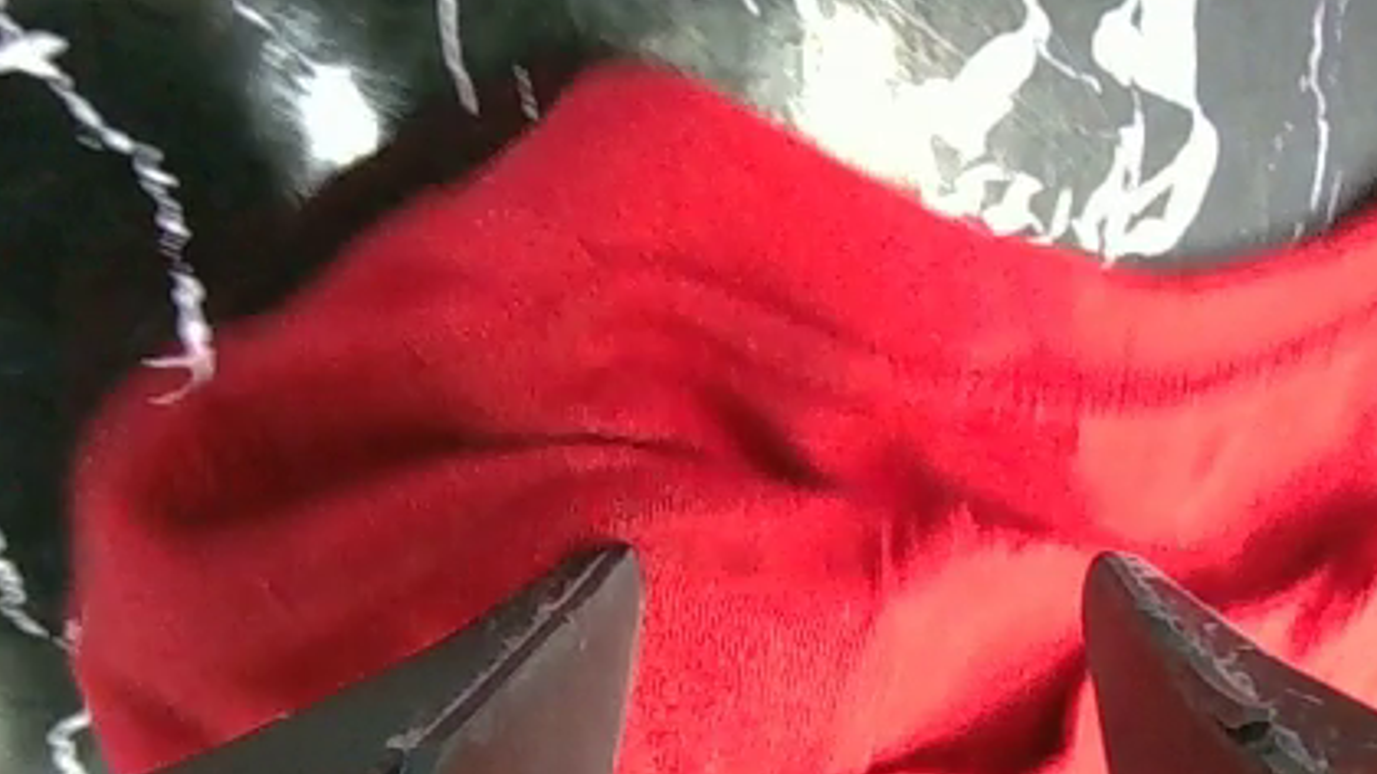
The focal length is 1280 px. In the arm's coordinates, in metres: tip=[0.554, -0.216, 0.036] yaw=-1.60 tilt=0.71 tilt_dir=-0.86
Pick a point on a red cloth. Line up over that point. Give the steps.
Red cloth: at (867, 424)
Spot straight below the gripper: (820, 545)
Gap right in the picture ~ 0.010 m
Gap up in the picture ~ 0.012 m
Picture right, in the arm's axes = (cos(yaw), sin(yaw)) = (cos(-1.60), sin(-1.60)) = (-0.029, -1.000)
Picture up, in the arm's axes = (-sin(yaw), cos(yaw)) = (1.000, -0.029)
Move = gap right * picture right + gap up * picture up = 0.010 * (-0.029, -1.000) + 0.012 * (1.000, -0.029) = (0.012, -0.010) m
Goal = tip + move = (0.554, -0.216) + (0.012, -0.010) = (0.566, -0.226) m
Length of the move = sqrt(0.012**2 + (-0.010)**2) = 0.016 m
Lined up before the move (within 0.02 m)? 0.016 < 0.02, so yes
